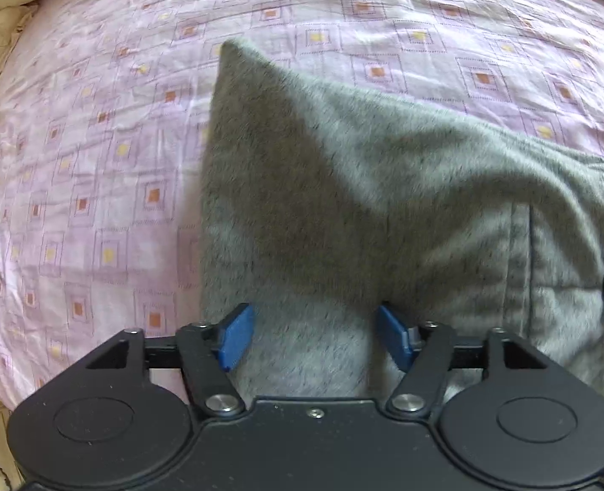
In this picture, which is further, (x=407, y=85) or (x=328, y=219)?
(x=407, y=85)

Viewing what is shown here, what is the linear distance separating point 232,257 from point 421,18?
0.202m

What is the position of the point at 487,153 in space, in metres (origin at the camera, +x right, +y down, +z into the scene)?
(0.079, -0.039, 0.115)

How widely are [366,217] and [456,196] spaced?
38 millimetres

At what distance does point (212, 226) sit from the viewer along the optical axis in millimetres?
129

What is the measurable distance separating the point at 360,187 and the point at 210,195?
6.2 centimetres

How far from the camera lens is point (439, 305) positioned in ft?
0.382

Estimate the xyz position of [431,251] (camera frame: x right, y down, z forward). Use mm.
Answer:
(51, 2, 118)

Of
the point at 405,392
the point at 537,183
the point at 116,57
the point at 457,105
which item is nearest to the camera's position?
the point at 405,392

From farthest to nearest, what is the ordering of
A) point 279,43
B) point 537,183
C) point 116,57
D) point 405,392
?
point 116,57 → point 279,43 → point 537,183 → point 405,392

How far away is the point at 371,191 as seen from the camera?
0.397ft

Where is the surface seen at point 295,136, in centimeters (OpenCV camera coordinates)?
(-0.3, -4.3, 12.1)

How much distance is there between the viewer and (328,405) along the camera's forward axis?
0.203 ft

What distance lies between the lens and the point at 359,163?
121mm

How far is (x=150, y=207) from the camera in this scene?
0.172 meters

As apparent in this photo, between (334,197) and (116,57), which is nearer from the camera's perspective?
(334,197)

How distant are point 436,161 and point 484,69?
4.16 inches

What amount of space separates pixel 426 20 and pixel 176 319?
0.249m

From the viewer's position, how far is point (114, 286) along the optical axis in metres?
0.168

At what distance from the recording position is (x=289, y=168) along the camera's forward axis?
0.405 feet

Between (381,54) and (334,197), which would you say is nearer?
(334,197)

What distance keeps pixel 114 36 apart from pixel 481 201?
1.110 feet

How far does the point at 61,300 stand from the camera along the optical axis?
0.583ft
